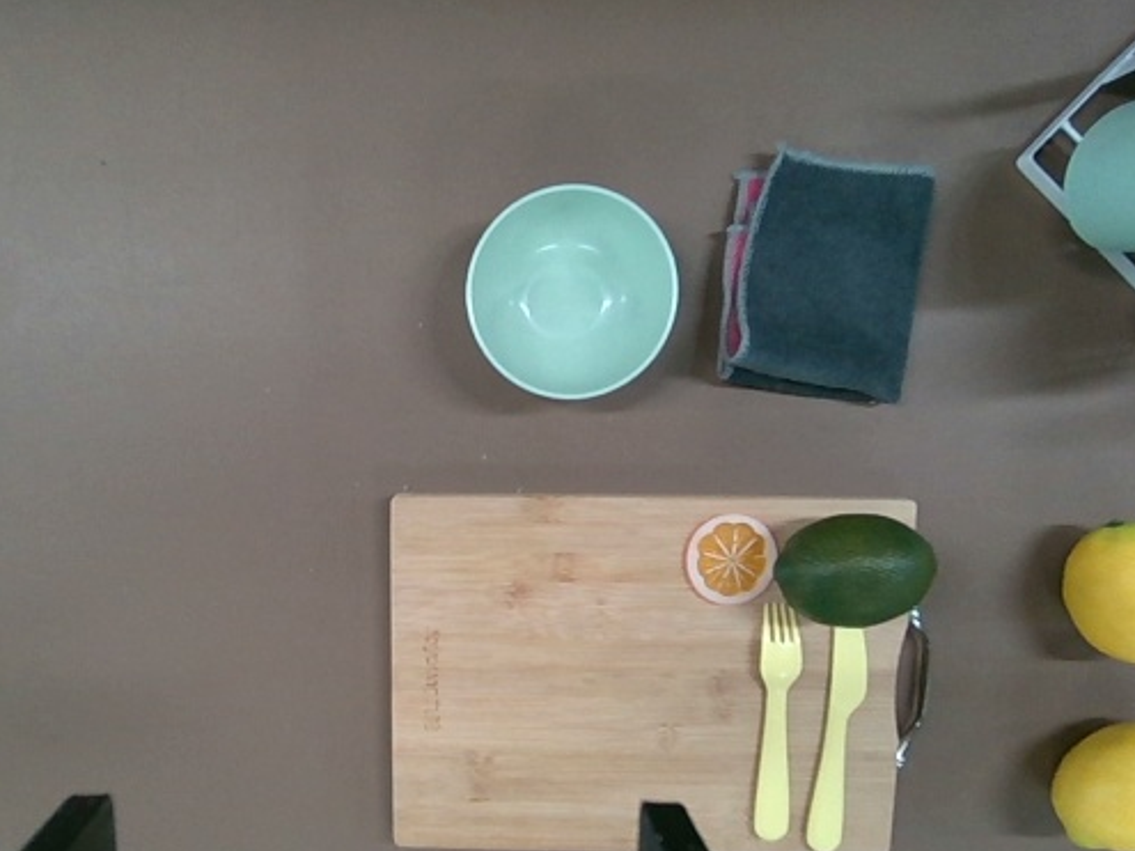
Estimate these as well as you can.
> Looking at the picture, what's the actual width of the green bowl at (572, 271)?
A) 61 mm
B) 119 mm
B) 119 mm
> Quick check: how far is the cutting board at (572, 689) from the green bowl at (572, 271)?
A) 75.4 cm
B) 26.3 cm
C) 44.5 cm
B) 26.3 cm
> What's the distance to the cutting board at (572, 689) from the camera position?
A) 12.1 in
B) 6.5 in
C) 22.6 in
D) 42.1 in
C) 22.6 in
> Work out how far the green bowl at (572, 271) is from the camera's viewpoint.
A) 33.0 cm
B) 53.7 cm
B) 53.7 cm
